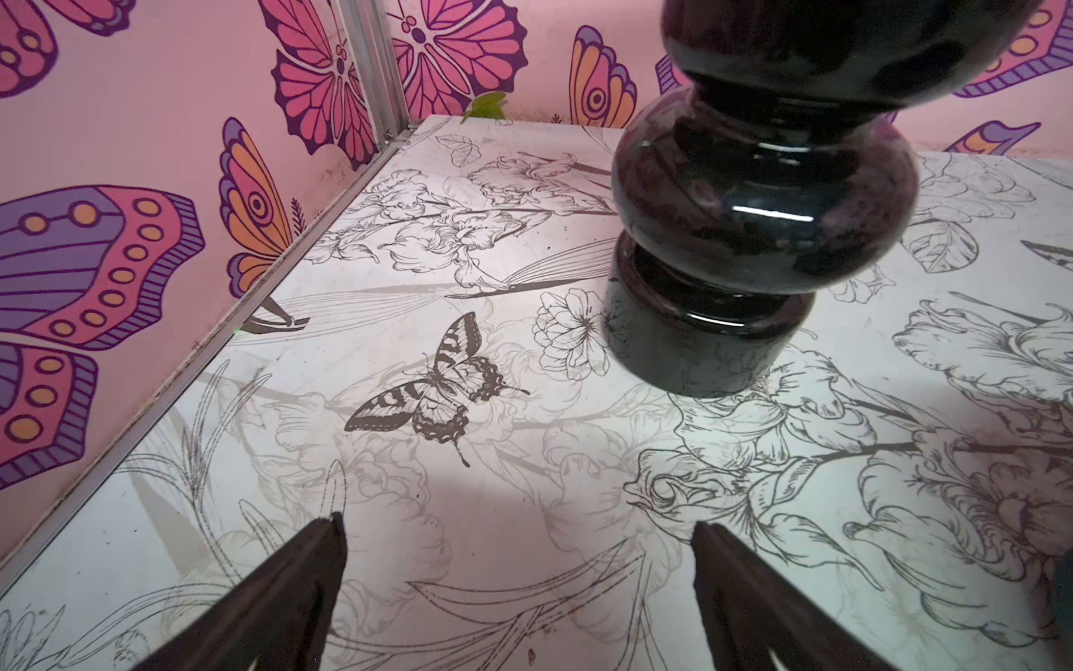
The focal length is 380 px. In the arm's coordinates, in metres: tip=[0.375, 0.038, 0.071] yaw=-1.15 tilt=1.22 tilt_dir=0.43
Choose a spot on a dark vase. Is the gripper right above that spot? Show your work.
Dark vase: pixel (765, 175)
Going straight down, the gripper lands at: (523, 596)
Gap right in the image ≈ 0.080 m
Gap up in the image ≈ 0.085 m
Image right, in the arm's axes = (cos(yaw), sin(yaw)) = (cos(-1.15), sin(-1.15)) = (0.408, -0.913)
Image up, in the arm's axes = (-sin(yaw), cos(yaw)) = (0.913, 0.408)
Move = gap right * image right + gap up * image up = 0.080 * (0.408, -0.913) + 0.085 * (0.913, 0.408) = (0.110, -0.038) m
New position = tip + move = (0.375, 0.038) + (0.110, -0.038) = (0.485, 0.000) m
Length of the move = sqrt(0.110^2 + (-0.038)^2) = 0.116 m
Lined up (within 0.02 m)? 0.116 >= 0.02, so no
